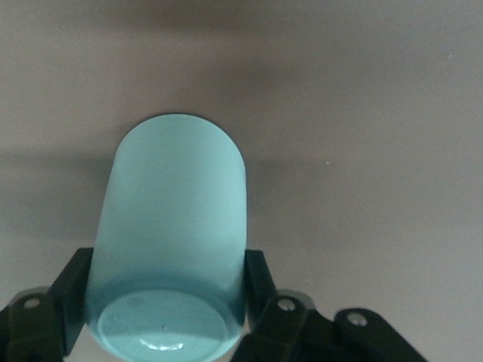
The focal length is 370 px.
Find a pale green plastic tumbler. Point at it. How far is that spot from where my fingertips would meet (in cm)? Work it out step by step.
Where the fingertips would meet: pixel (172, 268), depth ~ 16.4 cm
Pale green plastic tumbler: pixel (166, 294), depth ~ 11.6 cm
Ahead = object depth - fingertip depth = 11.6 - 16.4 = -4.8 cm
Right of the fingertips ~ 0.1 cm
Down from the fingertips ~ -0.9 cm
Total distance = sqrt(ahead**2 + right**2 + down**2) = sqrt((-4.8)**2 + 0.1**2 + (-0.9)**2) = 4.9 cm
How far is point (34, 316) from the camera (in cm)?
10.8
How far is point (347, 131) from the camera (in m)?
0.178
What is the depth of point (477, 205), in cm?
19.7
